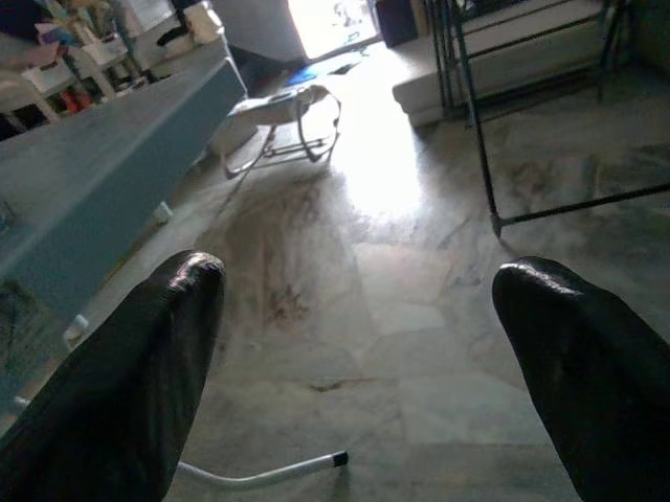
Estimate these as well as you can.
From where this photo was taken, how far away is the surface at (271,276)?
126.5 centimeters
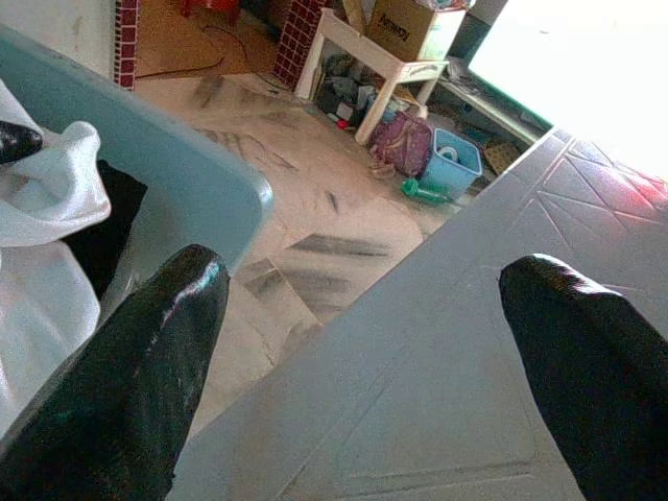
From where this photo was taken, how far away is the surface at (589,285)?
8.1 centimeters
